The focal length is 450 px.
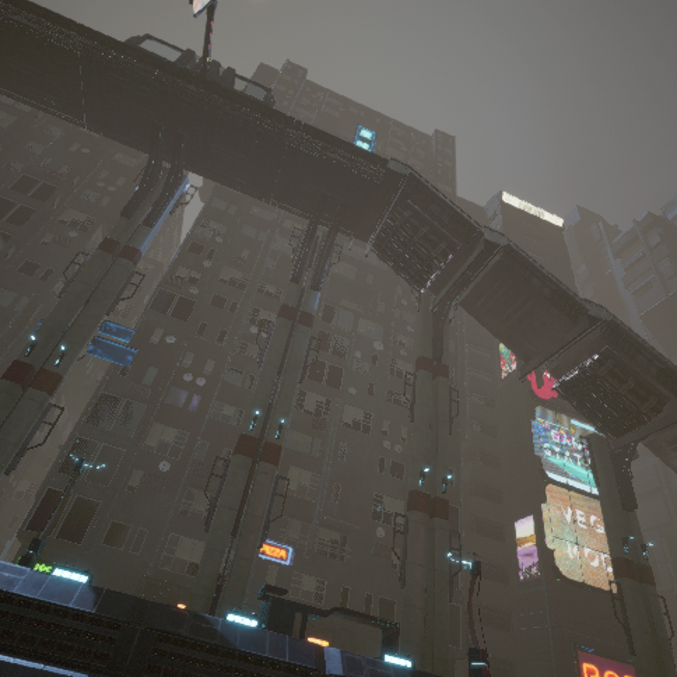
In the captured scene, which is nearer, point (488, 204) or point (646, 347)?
point (646, 347)

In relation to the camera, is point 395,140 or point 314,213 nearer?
point 314,213

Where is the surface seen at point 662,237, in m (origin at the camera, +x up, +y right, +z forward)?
(14.75, 48.08, 72.24)

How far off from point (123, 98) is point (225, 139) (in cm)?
614

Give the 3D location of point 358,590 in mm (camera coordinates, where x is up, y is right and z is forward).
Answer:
(-14808, 1166, 25167)

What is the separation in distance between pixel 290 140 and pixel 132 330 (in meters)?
14.2

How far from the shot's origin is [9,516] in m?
37.5

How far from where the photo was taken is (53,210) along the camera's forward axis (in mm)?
33085

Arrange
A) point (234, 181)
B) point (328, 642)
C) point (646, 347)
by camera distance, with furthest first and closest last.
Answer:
point (234, 181)
point (646, 347)
point (328, 642)

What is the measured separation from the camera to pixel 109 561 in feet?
70.0

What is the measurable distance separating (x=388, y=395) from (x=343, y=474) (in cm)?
752

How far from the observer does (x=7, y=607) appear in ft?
36.7

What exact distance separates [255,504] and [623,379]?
2120cm

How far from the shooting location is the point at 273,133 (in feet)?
87.9

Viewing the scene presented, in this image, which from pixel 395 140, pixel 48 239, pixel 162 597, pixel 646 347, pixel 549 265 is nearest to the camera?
pixel 162 597

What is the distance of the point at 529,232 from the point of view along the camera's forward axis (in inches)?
2239

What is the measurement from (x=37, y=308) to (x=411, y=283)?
80.8ft

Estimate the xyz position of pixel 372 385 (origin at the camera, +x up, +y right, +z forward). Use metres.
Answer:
(-3.76, 2.59, 35.00)

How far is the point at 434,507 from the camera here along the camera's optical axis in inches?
890

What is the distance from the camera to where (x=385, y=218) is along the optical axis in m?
30.3

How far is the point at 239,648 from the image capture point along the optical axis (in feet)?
41.8

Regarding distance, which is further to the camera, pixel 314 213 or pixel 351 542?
pixel 314 213

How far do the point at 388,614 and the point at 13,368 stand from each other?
23.6 metres
